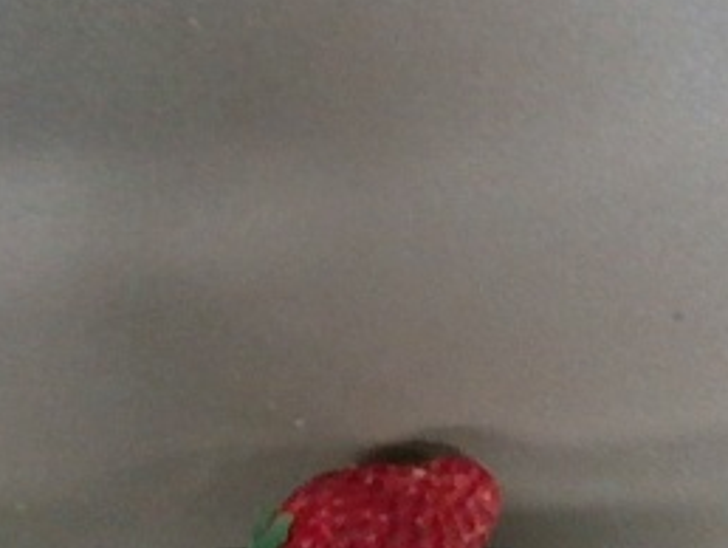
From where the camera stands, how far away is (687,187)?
14.2cm

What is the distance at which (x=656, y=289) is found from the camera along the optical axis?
0.481 ft

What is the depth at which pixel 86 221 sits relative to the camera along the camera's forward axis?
0.144m

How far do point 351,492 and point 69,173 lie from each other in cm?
5.5

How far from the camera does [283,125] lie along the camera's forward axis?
14.0cm

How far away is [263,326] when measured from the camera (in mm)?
149

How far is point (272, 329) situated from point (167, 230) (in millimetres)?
19

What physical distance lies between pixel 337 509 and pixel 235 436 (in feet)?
0.075

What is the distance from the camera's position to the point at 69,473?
15.7 centimetres

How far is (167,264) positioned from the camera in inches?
5.76

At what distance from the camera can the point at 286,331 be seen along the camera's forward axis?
14.9 cm

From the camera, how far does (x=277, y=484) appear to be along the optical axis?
15.7 centimetres

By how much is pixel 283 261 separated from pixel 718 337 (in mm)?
60

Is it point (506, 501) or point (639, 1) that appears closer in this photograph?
point (639, 1)

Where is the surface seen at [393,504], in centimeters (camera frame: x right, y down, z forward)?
(0.4, 2.9, 13.8)

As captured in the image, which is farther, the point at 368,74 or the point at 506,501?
the point at 506,501

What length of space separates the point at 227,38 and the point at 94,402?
0.178 ft

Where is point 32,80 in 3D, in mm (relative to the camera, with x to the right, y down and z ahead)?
(-42, -25, 138)

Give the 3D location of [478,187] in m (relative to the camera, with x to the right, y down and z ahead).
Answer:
(0.015, -0.011, 0.142)
